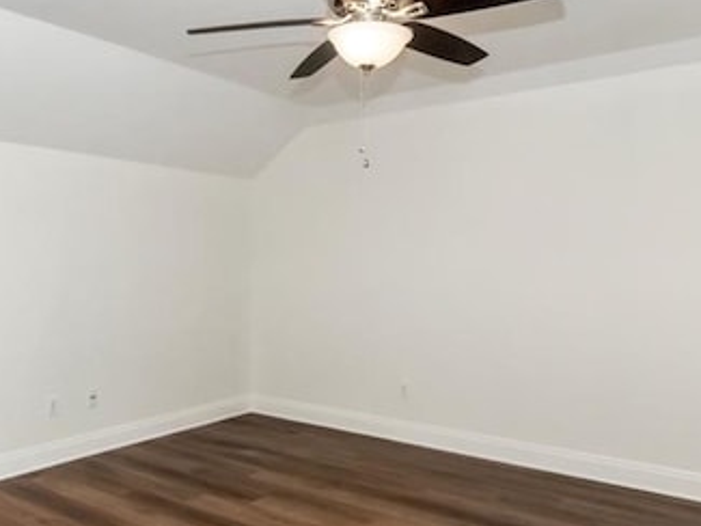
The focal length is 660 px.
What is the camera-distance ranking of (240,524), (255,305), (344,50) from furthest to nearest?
(255,305)
(240,524)
(344,50)

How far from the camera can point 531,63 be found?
13.9ft

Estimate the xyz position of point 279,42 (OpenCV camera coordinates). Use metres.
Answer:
(-0.41, -1.23, 3.69)

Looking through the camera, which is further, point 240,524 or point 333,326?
point 333,326

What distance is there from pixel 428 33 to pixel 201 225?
307 cm

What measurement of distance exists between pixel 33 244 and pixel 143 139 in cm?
108

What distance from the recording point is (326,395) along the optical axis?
5.40 m

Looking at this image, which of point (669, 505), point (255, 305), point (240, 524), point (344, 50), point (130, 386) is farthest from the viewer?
point (255, 305)

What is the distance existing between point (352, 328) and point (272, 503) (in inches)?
74.7

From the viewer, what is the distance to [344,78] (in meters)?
4.46

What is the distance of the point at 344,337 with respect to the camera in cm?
532

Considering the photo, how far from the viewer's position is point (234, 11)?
10.3 ft

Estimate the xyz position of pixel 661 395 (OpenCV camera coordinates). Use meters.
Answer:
(1.75, 0.77, 4.17)

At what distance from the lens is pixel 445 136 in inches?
191

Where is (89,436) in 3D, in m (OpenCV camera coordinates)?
(-1.79, 1.19, 4.29)

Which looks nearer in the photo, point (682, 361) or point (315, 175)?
point (682, 361)

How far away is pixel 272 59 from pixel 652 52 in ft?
6.95

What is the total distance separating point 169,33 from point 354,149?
2.10 m

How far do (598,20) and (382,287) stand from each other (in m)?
2.31

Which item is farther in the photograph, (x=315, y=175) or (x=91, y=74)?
(x=315, y=175)

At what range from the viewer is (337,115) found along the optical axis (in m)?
5.26

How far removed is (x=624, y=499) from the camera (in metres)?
4.01

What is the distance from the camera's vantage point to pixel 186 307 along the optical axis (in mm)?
5170
